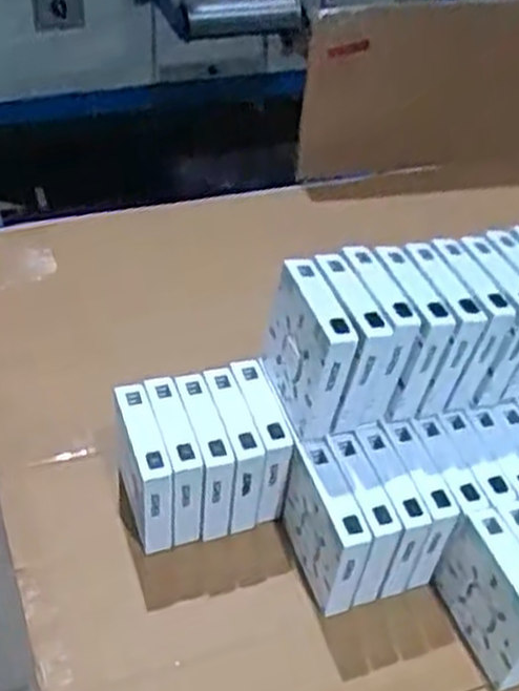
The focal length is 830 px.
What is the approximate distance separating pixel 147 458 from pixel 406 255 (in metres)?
0.22

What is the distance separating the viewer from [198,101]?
1.75m

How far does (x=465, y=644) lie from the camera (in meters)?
0.55

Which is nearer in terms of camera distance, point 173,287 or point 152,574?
point 152,574

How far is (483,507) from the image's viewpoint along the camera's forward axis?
530 mm

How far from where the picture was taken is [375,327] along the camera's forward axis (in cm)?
51.9

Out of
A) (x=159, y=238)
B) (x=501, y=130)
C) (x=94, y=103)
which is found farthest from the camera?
(x=94, y=103)

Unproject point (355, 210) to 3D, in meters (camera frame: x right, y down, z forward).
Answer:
(0.108, -0.150, 0.959)

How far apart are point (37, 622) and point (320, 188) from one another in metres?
0.60

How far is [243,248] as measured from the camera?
0.95 metres

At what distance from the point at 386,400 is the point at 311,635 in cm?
16.7

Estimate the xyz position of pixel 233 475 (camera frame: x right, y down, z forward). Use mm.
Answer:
(-17, 86, 549)

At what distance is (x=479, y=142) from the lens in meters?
1.04

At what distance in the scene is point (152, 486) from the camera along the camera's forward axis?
53.4cm

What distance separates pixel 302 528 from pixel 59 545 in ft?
0.57

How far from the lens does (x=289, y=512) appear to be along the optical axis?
1.933 ft

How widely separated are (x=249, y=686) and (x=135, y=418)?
0.629ft

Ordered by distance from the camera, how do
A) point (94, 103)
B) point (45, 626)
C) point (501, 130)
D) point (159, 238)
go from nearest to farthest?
point (45, 626), point (159, 238), point (501, 130), point (94, 103)

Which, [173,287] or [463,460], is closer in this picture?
[463,460]

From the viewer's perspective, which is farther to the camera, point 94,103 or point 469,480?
point 94,103

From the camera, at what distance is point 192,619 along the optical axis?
54.6 centimetres

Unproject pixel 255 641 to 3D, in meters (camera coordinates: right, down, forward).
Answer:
(-0.003, 0.197, 0.540)

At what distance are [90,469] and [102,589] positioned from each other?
10.7cm
